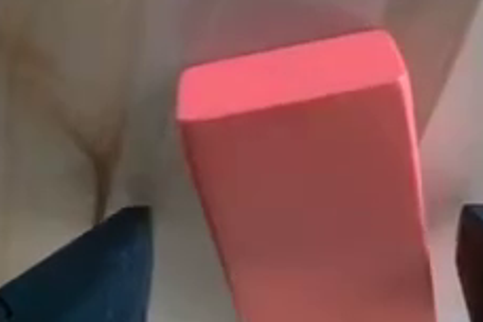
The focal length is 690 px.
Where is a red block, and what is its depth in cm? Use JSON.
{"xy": [293, 113], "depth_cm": 8.6}
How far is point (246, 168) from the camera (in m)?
0.09
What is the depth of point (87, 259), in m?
0.08
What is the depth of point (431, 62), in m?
0.10
